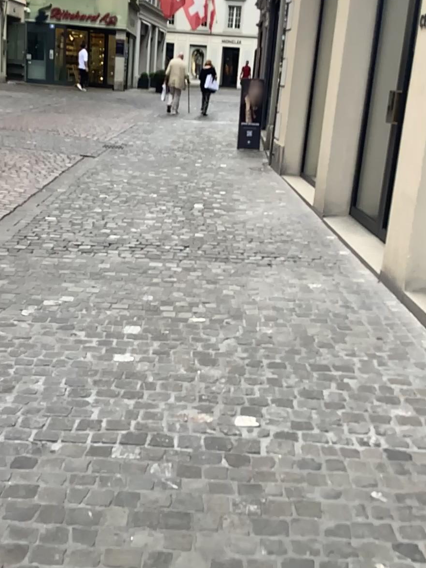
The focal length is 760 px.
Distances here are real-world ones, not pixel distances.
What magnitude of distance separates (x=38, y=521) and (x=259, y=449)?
2.87 ft

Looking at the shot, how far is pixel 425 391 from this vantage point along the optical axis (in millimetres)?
3460

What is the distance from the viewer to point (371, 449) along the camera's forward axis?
289cm

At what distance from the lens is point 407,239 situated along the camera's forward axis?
4.76m

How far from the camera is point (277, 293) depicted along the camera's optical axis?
15.1 ft

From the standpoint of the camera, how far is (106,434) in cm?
286

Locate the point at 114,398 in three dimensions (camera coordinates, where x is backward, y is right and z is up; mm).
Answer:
(-3160, -408, -474)

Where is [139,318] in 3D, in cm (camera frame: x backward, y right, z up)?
(-407, -39, -19)

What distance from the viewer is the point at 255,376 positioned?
3.47 meters

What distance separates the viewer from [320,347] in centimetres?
387

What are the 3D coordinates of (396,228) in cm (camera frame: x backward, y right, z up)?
(-485, 116, 35)

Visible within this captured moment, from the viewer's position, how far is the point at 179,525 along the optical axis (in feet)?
7.65

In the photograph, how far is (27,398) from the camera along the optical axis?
3.12m
